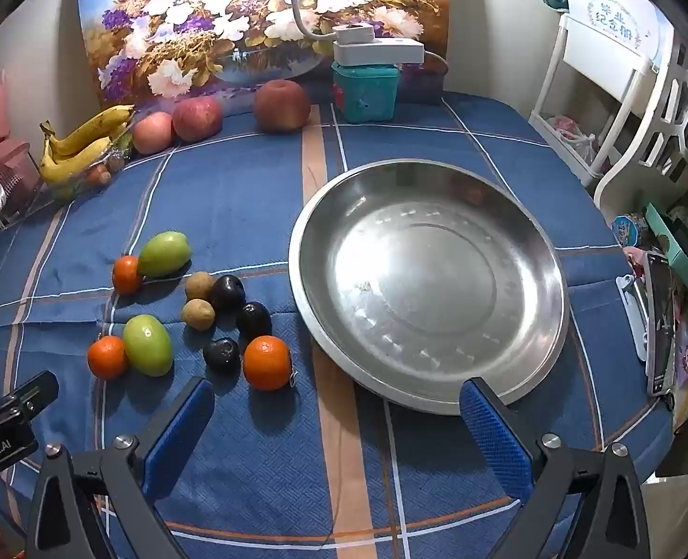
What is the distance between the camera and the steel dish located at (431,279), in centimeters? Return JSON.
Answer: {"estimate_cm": 23.5}
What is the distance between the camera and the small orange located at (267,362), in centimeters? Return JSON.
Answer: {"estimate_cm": 16.7}
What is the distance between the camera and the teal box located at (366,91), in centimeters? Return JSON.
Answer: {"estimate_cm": 31.9}
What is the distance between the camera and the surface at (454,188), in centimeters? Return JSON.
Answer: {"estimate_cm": 26.9}
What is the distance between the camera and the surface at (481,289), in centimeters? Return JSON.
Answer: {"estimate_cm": 23.0}
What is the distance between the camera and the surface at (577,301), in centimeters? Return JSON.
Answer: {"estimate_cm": 22.4}
